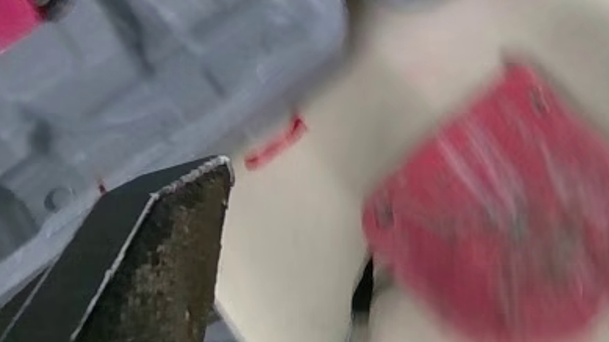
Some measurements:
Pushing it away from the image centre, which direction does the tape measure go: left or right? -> right
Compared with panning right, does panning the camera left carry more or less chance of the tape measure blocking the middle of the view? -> less
